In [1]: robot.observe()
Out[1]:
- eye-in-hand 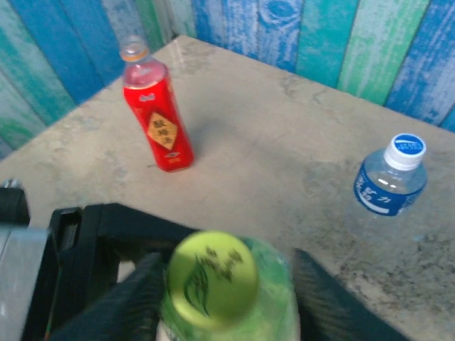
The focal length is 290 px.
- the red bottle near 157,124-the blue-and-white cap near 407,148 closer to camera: blue-and-white cap
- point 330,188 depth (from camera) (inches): 17
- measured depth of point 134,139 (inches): 21
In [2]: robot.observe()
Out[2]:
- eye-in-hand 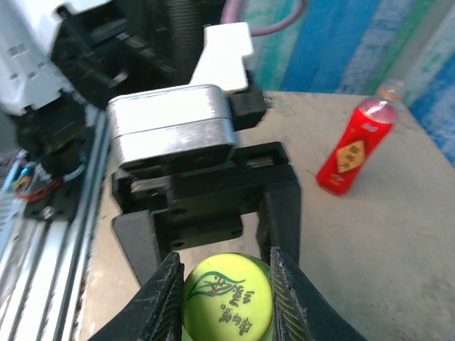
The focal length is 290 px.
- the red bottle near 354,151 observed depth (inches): 18
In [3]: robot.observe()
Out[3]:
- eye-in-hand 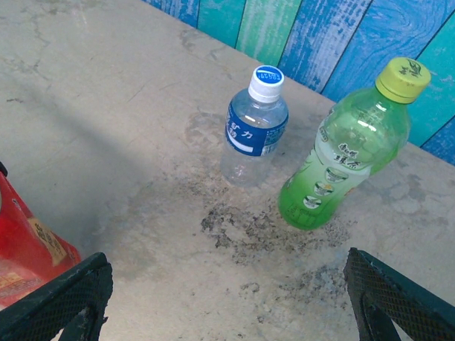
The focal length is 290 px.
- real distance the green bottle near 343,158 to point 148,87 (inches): 13
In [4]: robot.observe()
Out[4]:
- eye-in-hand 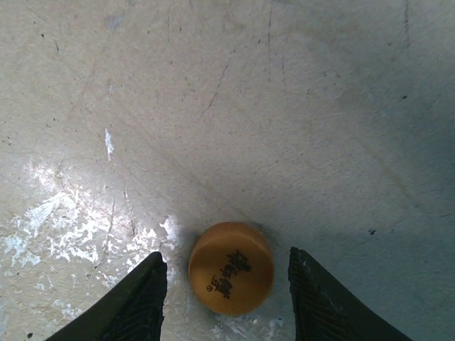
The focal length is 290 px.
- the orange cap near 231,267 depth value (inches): 4
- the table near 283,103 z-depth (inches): 4
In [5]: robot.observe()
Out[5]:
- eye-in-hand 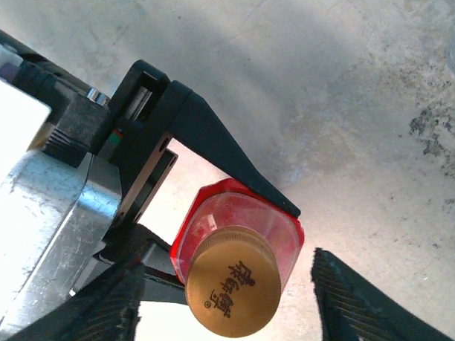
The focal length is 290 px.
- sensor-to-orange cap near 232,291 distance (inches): 3
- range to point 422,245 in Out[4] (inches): 4
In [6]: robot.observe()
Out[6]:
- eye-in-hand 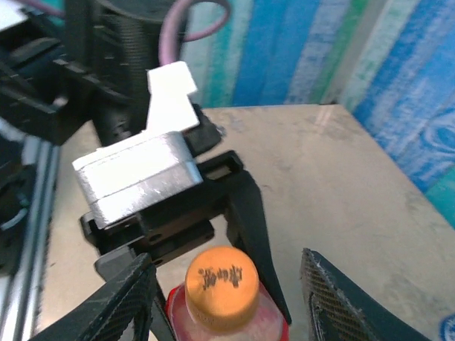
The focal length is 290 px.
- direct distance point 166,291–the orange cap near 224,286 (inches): 13
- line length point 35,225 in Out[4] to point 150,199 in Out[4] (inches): 2
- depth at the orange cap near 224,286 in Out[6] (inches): 4
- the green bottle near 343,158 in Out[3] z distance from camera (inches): 10
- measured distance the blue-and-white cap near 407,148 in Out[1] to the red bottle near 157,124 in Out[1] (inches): 11
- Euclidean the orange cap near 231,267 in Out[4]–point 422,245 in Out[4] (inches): 3
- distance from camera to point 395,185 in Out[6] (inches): 25
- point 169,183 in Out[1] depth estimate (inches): 18
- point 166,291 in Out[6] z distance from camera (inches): 16
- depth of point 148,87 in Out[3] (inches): 18
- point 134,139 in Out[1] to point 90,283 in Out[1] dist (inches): 17
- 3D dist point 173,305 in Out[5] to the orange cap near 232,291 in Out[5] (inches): 10
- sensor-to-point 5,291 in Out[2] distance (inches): 14
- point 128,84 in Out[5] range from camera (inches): 5
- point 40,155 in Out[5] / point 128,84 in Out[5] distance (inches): 3
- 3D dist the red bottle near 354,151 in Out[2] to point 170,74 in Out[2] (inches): 14
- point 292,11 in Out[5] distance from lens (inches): 13
